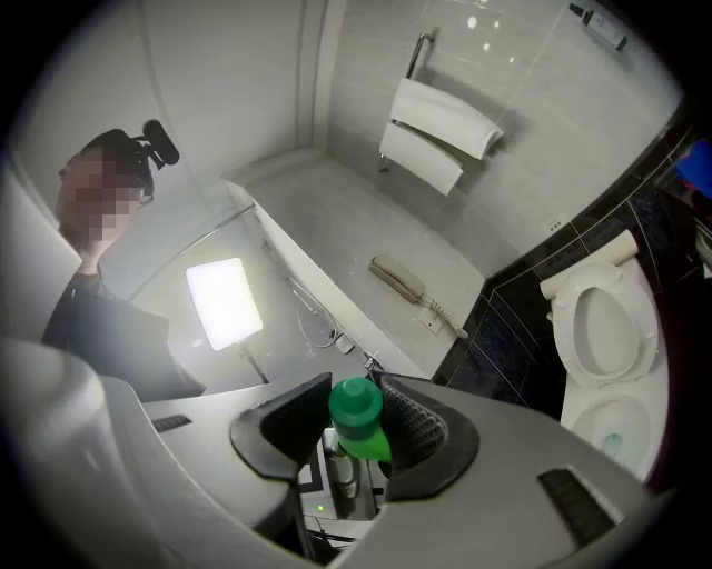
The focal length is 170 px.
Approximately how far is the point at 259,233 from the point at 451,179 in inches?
44.91

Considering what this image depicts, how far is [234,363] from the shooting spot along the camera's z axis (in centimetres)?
87.5

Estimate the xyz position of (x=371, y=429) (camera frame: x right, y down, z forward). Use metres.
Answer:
(0.008, 0.092, 0.089)

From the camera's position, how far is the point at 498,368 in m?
0.547

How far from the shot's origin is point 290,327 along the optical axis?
0.994 meters

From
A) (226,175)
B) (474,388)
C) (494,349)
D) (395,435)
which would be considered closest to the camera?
(395,435)

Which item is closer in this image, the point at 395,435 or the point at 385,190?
the point at 395,435

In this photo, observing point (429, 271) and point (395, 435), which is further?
point (429, 271)

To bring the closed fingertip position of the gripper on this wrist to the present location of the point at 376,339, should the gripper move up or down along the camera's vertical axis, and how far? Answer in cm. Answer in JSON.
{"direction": "down", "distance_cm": 15.2}

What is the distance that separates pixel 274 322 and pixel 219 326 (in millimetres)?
358

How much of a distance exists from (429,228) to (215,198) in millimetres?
1159

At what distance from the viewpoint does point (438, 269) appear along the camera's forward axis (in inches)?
27.09

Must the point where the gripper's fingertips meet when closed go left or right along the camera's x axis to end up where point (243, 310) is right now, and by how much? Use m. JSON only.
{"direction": "left", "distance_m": 0.583}

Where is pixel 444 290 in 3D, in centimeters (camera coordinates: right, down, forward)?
(35.0, 2.0, 64.6)

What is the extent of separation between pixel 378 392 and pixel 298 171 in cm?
108.1

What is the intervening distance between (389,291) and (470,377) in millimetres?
447

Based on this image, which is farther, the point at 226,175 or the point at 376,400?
the point at 226,175

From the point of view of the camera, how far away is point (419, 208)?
77.1 centimetres

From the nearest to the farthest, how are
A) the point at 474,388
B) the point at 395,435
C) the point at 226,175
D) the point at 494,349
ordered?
the point at 395,435 < the point at 474,388 < the point at 494,349 < the point at 226,175

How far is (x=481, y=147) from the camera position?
34.8 centimetres

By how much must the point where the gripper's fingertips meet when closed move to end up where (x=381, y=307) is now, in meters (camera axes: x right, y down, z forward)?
(0.083, 0.021, 0.462)

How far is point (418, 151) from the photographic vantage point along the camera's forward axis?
51.5cm

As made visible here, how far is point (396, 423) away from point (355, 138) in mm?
1093

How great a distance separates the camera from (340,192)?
0.788m

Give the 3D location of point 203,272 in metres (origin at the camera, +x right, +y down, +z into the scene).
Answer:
(-0.744, -0.062, 0.635)

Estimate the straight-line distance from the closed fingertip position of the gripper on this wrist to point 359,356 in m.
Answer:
0.960

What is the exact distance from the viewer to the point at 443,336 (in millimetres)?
563
